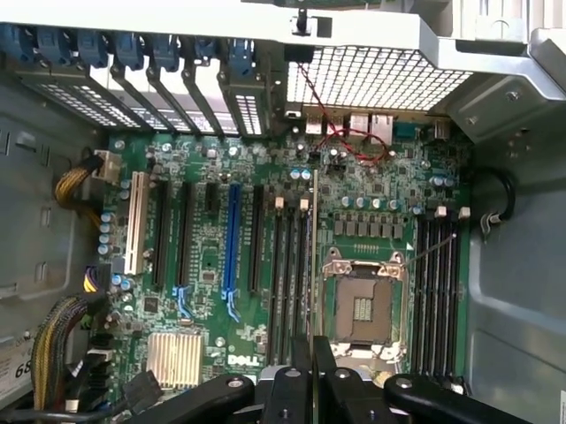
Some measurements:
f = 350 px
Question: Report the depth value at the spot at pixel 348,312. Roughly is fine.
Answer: 30 cm

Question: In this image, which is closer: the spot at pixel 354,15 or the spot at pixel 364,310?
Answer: the spot at pixel 354,15

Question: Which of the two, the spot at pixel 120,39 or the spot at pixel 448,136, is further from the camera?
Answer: the spot at pixel 448,136

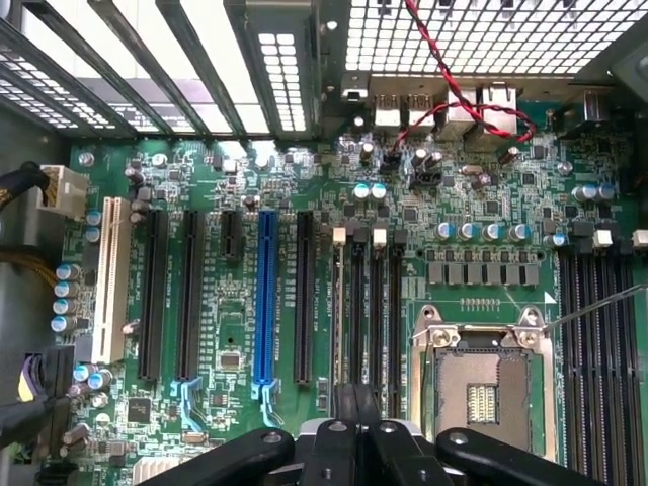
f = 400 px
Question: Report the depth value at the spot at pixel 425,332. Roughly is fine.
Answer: 21 cm

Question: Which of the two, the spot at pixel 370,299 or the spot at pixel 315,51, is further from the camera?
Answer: the spot at pixel 370,299

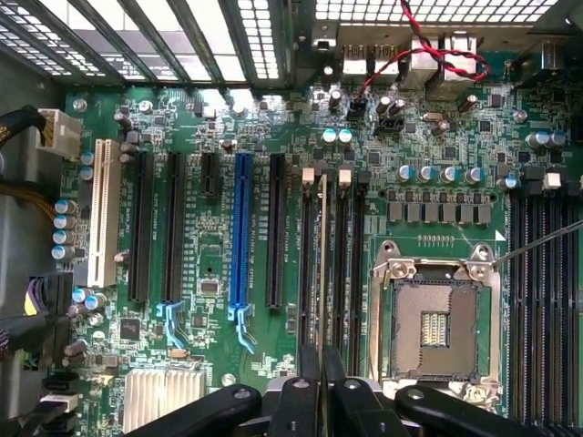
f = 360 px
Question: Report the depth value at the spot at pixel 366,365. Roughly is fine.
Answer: 21 cm

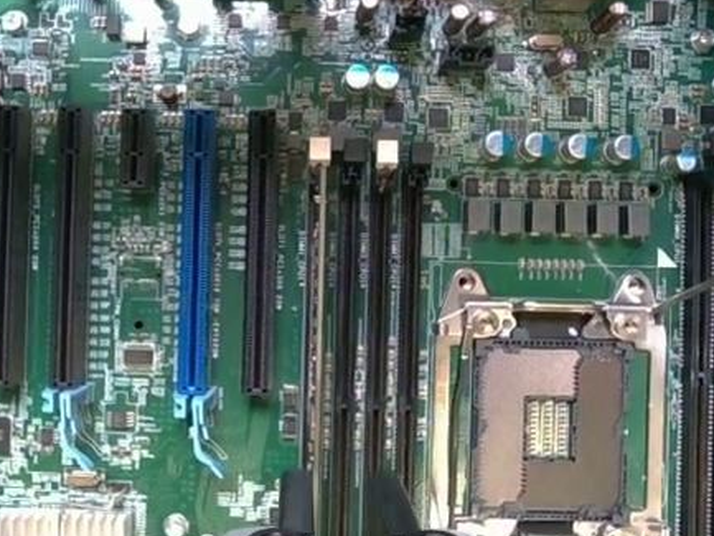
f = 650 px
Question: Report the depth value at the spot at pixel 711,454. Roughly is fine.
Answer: 23 cm

